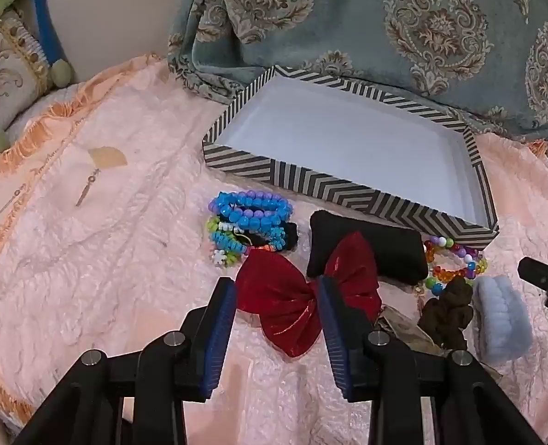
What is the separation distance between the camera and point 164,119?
14.06 inches

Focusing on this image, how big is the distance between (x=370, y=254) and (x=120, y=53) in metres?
0.653

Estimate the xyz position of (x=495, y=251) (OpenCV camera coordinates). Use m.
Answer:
(0.257, 0.036, 0.255)

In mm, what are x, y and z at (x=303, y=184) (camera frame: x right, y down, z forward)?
(28, -37, 269)

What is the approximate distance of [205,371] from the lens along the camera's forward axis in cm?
6.9

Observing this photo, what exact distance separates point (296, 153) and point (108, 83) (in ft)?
1.287

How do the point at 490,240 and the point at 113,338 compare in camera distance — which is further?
the point at 490,240

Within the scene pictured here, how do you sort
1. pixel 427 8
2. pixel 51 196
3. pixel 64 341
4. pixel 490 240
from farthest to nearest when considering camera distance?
pixel 427 8 → pixel 51 196 → pixel 490 240 → pixel 64 341

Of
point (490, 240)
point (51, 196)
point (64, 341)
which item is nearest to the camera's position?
point (64, 341)

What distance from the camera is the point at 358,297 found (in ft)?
0.639

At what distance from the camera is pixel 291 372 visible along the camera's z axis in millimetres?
177

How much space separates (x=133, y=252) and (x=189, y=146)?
0.471 ft

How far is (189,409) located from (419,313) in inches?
7.74

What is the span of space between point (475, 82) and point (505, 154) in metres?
0.140

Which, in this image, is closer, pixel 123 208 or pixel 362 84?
pixel 123 208

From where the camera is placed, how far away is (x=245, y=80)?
40.5cm

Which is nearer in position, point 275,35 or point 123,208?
point 123,208

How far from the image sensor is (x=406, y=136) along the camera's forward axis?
14.31 inches

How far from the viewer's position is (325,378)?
175 millimetres

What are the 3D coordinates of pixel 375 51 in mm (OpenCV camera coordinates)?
(164, -276, 378)

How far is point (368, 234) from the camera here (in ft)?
0.738

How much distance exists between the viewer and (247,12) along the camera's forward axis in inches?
13.97

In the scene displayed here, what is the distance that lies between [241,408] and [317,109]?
37.0cm
